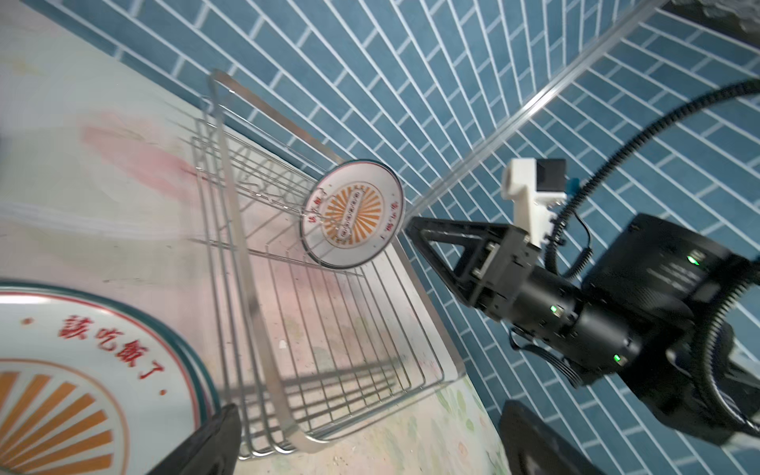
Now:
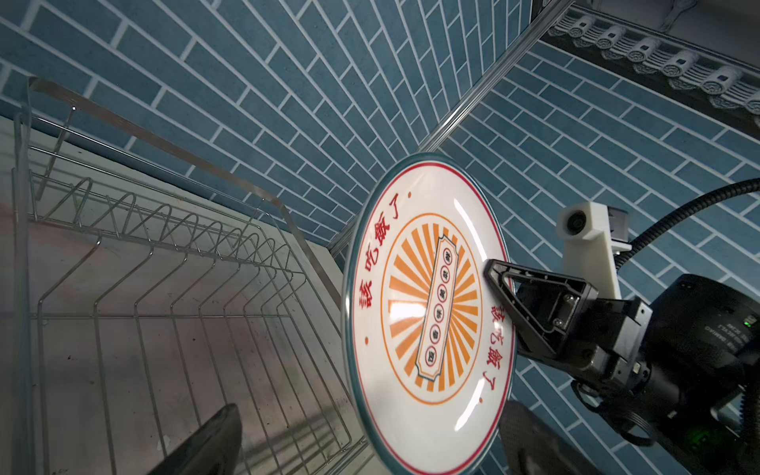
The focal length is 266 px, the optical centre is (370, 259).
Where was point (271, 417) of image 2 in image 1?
[352, 350]
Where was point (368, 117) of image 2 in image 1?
[448, 98]
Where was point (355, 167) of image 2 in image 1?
[428, 147]
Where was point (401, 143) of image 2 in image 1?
[478, 125]
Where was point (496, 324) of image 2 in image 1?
moved
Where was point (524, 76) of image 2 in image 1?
[631, 52]
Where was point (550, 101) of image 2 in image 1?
[661, 81]
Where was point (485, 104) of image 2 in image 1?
[578, 85]
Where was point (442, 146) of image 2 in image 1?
[521, 129]
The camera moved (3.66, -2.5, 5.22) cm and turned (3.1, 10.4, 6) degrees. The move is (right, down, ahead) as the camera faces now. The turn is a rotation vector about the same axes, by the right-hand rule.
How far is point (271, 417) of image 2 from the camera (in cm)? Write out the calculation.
Same point in image 1: (352, 350)
Lens distortion: small, but non-square pixels can throw off triangulation
Estimated depth: about 32.0 cm
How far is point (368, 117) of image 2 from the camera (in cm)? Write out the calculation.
Same point in image 1: (448, 98)
Lens distortion: small, but non-square pixels can throw off triangulation
Estimated depth: about 64.7 cm
